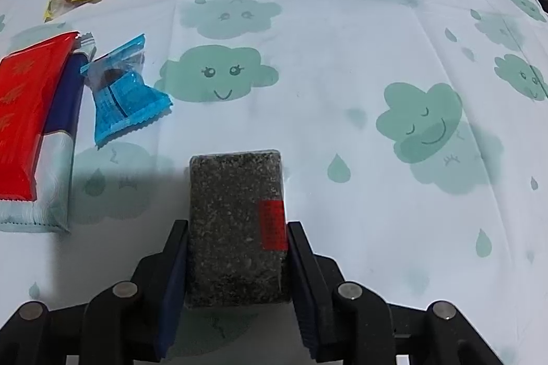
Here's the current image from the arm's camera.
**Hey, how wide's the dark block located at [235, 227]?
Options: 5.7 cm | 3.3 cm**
3.3 cm

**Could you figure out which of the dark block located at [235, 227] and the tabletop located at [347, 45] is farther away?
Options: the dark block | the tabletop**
the tabletop

